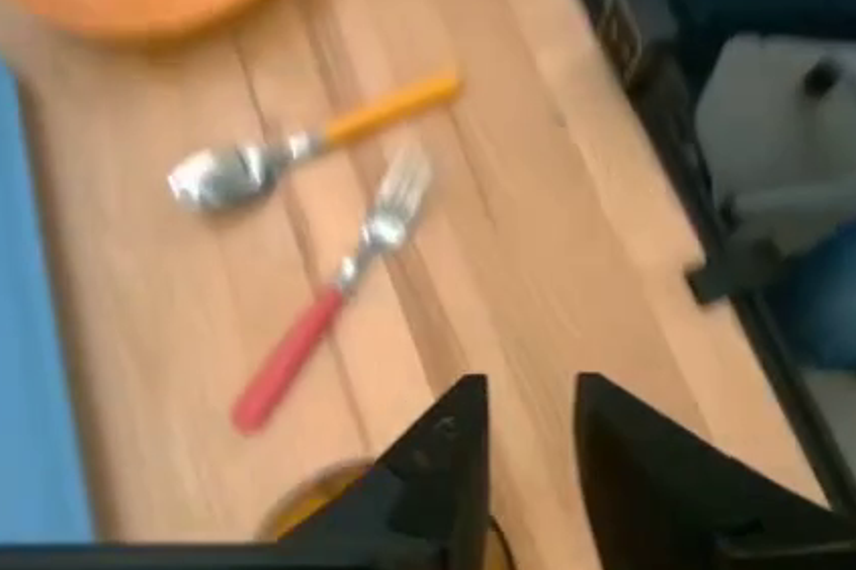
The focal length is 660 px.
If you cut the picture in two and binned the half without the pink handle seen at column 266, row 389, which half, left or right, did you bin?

right

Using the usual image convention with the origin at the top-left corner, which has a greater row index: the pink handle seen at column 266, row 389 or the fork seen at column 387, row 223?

the pink handle

